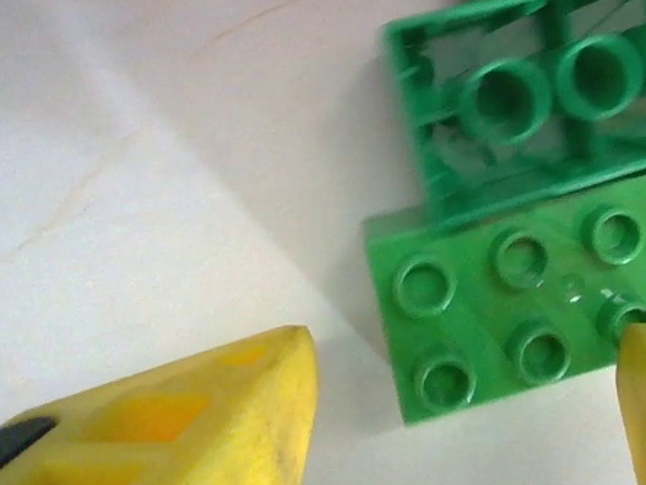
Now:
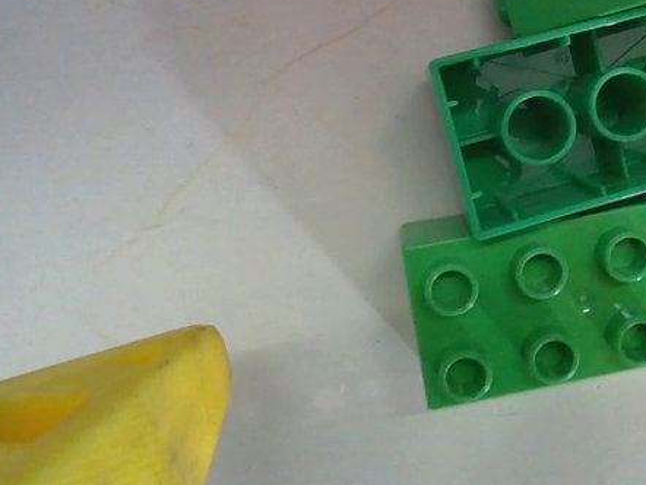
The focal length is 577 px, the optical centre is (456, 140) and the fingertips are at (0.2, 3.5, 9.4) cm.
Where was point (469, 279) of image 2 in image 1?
[444, 272]
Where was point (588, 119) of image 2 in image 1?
[557, 95]
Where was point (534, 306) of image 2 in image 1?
[517, 297]
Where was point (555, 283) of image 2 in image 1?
[540, 270]
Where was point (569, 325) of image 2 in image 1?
[557, 316]
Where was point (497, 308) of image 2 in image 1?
[477, 303]
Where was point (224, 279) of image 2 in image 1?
[150, 285]
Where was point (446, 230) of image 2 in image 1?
[410, 221]
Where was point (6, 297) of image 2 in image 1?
out of view
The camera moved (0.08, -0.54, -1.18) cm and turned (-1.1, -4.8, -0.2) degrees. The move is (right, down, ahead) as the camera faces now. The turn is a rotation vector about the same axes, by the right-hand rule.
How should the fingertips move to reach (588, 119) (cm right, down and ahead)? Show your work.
Same point in image 1: (557, 95)
Lens distortion: small
Without the rotation = (557, 95) rotated by (1.1, 4.8, 0.2) degrees = (608, 83)
Shift in y = 83 - 119 = -36 px
Pixels from centre = 83 - 140 = -57 px
Depth = (focal length * move down - pixels from centre * move ahead) / shift = (577 * (-0.54) - (-57) * (-1.18)) / (-36) = (-311.58 - 67.26) / (-36) = -378.84 / (-36) = 10.5 cm
Right of the camera = (x - centre x) * depth / focal length = (588 - 456) * 10.5 / 577 = 2.4 cm
Down from the camera = (y - centre y) * depth / focal length = (119 - 140) * 10.5 / 577 = -0.4 cm
From the fingertips = (right, down, depth) - fingertips = (2.4, -0.4, 10.5) - (0.2, 3.5, 9.4) = (2.2, -3.9, 1.1) cm
Between the fingers? no
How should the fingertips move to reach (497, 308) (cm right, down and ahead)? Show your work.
Same point in image 1: (477, 303)
Lens distortion: too large to triangulate
Depth by eye: about 10.5 cm
Right of the camera = (x - centre x) * depth / focal length = (497 - 456) * 10.5 / 577 = 0.7 cm
Down from the camera = (y - centre y) * depth / focal length = (308 - 140) * 10.5 / 577 = 3.1 cm
From the fingertips = (right, down, depth) - fingertips = (0.7, 3.1, 10.5) - (0.2, 3.5, 9.4) = (0.5, -0.4, 1.1) cm
Between the fingers? maybe
